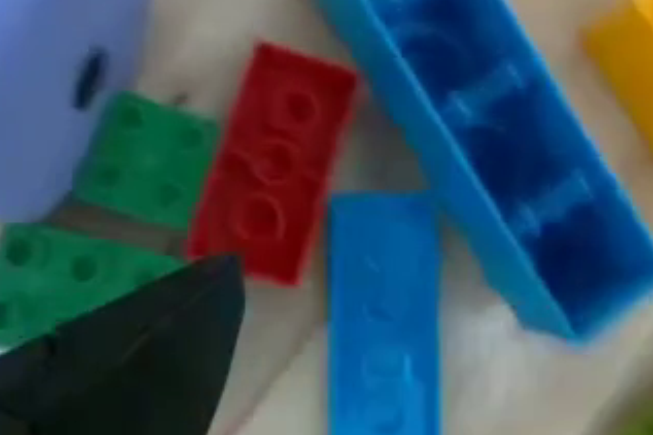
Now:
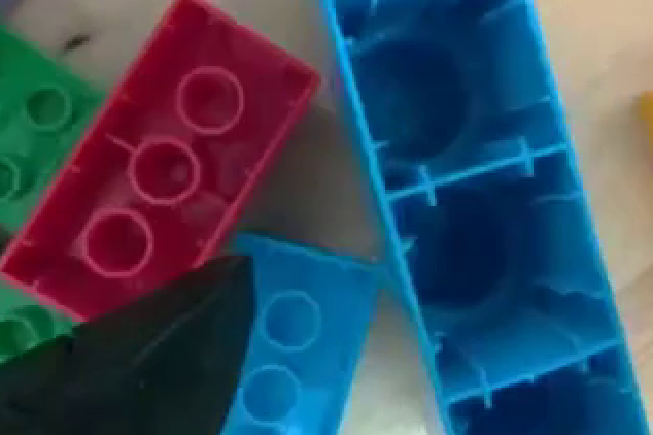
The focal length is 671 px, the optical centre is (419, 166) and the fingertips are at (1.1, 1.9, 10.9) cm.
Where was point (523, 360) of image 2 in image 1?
[553, 200]
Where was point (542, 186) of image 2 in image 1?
[532, 91]
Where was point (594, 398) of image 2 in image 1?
[603, 210]
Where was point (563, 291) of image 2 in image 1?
[565, 153]
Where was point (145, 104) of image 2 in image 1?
[252, 121]
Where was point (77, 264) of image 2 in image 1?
[235, 238]
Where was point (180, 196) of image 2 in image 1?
[291, 176]
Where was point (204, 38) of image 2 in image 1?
[280, 68]
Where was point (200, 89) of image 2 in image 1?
[286, 102]
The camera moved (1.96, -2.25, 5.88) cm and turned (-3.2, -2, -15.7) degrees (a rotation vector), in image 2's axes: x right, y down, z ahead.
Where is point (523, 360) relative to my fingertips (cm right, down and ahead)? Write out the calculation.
Match in image 1: (553, 200)
Lens distortion: small
Corrected for the turn = (553, 200) rotated by (3.2, 2, 15.7) degrees = (568, 201)
Shift in y = 201 - 360 = -159 px
Pixels from centre = 201 - 166 = 35 px
Depth = (focal length * move down - pixels from centre * move ahead) / shift = (671 * (-2.25) - 35 * 5.88) / (-159) = (-1509.75 - 205.8) / (-159) = -1715.55 / (-159) = 10.8 cm
Right of the camera = (x - centre x) * depth / focal length = (523 - 419) * 10.8 / 671 = 1.7 cm
Down from the camera = (y - centre y) * depth / focal length = (360 - 166) * 10.8 / 671 = 3.1 cm
Offset = (right, down, depth) - fingertips = (1.7, 3.1, 10.8) - (1.1, 1.9, 10.9) = (0.6, 1.2, -0.1) cm
Between the fingers? maybe
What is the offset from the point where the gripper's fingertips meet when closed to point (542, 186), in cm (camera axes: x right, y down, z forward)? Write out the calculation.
Match in image 1: (532, 91)
Lens distortion: small
Corrected for the turn = (532, 91) rotated by (3.2, 2, 15.7) degrees = (578, 90)
Shift in y = 90 - 186 = -96 px
Pixels from centre = 90 - 166 = -76 px
Depth = (focal length * move down - pixels from centre * move ahead) / shift = (671 * (-2.25) - (-76) * 5.88) / (-96) = (-1509.75 - (-446.88)) / (-96) = -1062.87 / (-96) = 11.1 cm
Right of the camera = (x - centre x) * depth / focal length = (542 - 419) * 11.1 / 671 = 2.0 cm
Down from the camera = (y - centre y) * depth / focal length = (186 - 166) * 11.1 / 671 = 0.3 cm
Offset = (right, down, depth) - fingertips = (2.0, 0.3, 11.1) - (1.1, 1.9, 10.9) = (0.9, -1.6, 0.2) cm
Between the fingers? maybe
